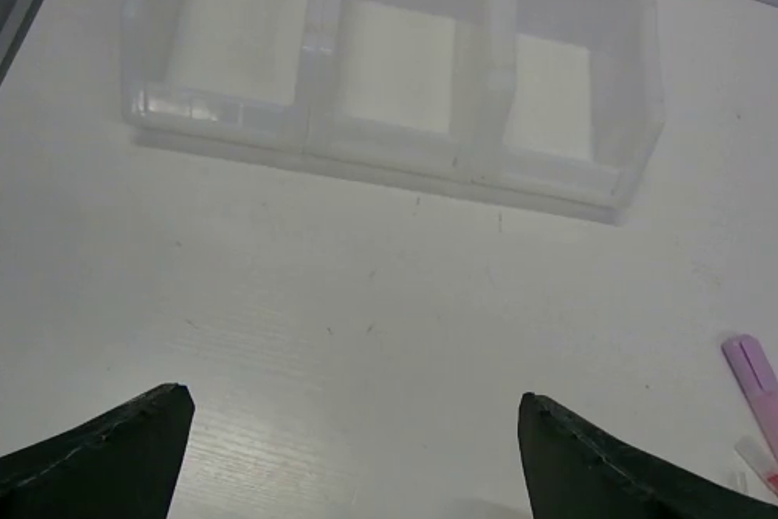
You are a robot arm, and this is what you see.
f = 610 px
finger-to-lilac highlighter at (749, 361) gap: 0.407 meters
